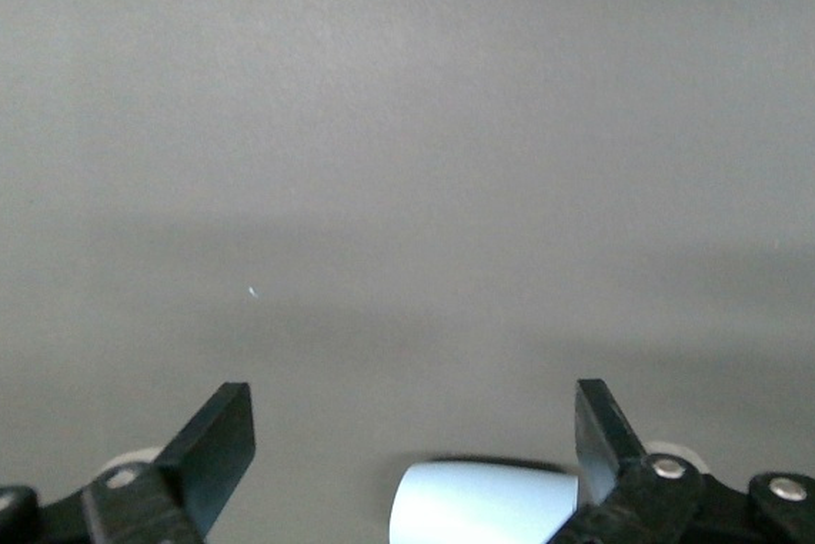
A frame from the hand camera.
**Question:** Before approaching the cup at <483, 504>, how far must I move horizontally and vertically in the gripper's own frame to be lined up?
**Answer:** You'd move 29 mm right and 126 mm down.

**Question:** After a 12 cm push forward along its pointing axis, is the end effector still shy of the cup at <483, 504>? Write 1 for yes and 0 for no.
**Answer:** 1

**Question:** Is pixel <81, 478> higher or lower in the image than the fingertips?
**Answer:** In the image, pixel <81, 478> appears lower than the fingertips.

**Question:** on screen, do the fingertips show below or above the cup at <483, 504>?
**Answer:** In the frame, the fingertips are above the cup at <483, 504>.

